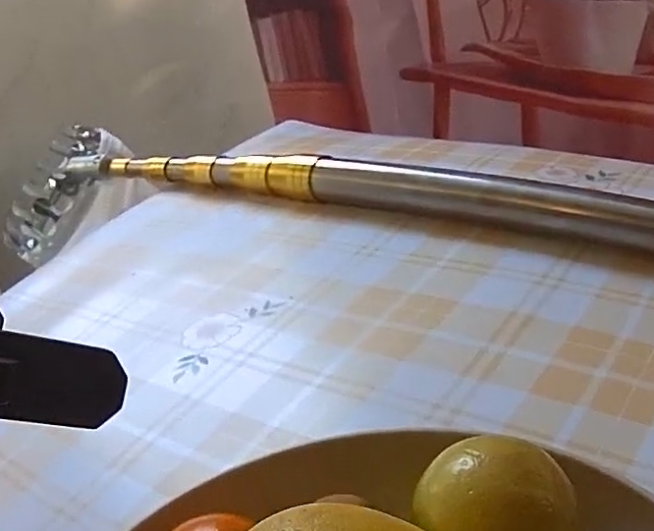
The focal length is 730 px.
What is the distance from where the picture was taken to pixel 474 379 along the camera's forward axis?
0.285 m

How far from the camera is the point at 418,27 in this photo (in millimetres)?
874

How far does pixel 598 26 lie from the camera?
71.6 cm

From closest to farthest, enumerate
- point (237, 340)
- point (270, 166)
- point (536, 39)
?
point (237, 340), point (270, 166), point (536, 39)

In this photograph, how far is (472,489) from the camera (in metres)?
0.170

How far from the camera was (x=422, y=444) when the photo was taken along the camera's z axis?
0.218 m

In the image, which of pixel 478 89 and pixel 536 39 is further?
pixel 478 89

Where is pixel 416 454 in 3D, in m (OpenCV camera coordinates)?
(0.027, 0.057, 0.218)

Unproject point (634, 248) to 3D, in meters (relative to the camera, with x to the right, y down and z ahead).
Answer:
(0.148, -0.013, 0.336)

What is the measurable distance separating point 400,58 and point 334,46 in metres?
0.104

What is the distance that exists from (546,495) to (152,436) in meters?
0.182

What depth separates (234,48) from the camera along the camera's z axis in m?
1.271

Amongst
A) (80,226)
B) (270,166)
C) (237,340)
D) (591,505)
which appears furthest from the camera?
(80,226)

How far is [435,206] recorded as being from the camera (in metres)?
0.409

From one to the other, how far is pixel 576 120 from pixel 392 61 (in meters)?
0.255

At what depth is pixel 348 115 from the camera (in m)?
1.010

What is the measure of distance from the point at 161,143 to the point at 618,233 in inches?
44.00

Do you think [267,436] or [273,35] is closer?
[267,436]

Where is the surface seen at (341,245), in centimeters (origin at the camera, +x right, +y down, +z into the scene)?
(0.8, -1.1, 41.5)

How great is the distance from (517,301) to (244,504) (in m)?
0.169

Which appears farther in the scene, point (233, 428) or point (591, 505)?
point (233, 428)

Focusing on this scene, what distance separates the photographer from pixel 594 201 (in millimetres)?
347

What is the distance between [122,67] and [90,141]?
0.646 meters
